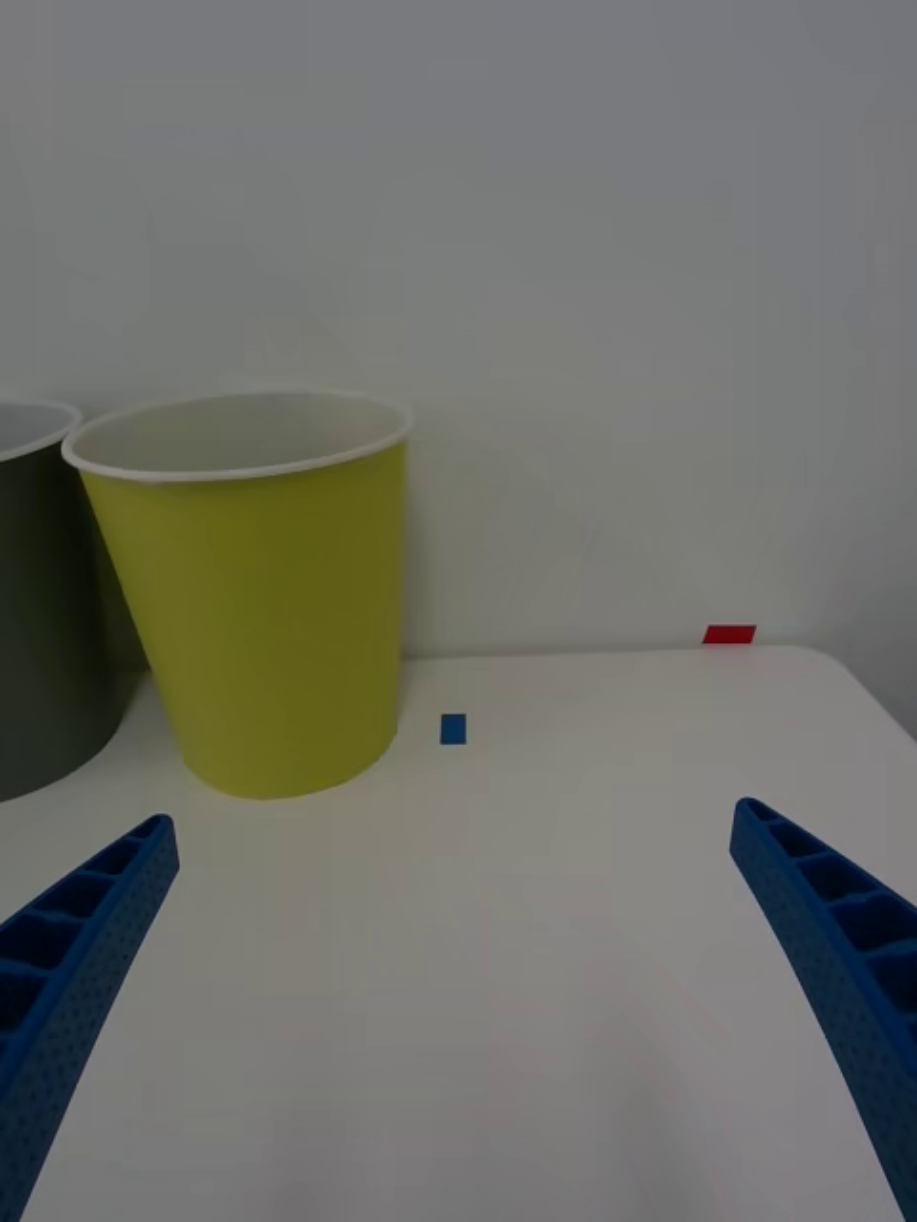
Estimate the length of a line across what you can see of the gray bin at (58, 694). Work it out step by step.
Real span ≈ 25.2 cm
Edge pixels: (60, 405), (60, 776)
Span in the image = 776 - 405 = 371 px
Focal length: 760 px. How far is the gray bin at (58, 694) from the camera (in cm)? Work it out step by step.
Distance = focal length * real span / span in the image = 760 * 25.2 / 371 = 51.6 cm
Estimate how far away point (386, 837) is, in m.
0.462
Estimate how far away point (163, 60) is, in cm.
43.7
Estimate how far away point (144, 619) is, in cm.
43.9
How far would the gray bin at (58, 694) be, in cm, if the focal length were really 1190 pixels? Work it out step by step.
Distance = focal length * real span / span in the image = 1190 * 25.2 / 371 = 80.8 cm
